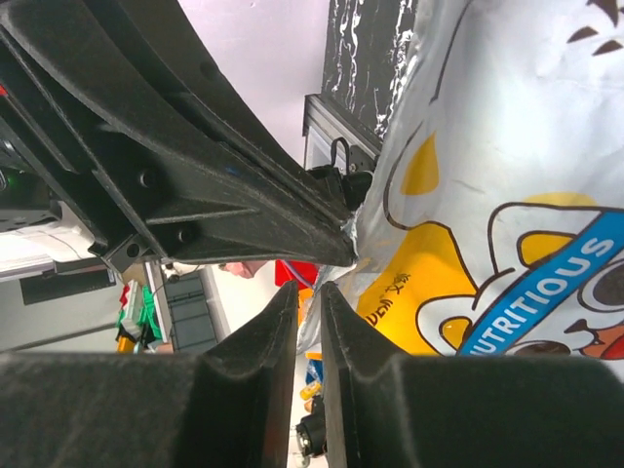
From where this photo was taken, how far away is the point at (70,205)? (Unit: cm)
14.1 cm.
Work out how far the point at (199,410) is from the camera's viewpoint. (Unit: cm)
3.6 cm.
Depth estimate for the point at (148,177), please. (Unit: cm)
14.1 cm.
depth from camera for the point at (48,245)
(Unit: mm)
345 mm.
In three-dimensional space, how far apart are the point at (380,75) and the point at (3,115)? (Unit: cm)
53.8 cm.
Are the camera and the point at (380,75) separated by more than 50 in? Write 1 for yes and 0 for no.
0
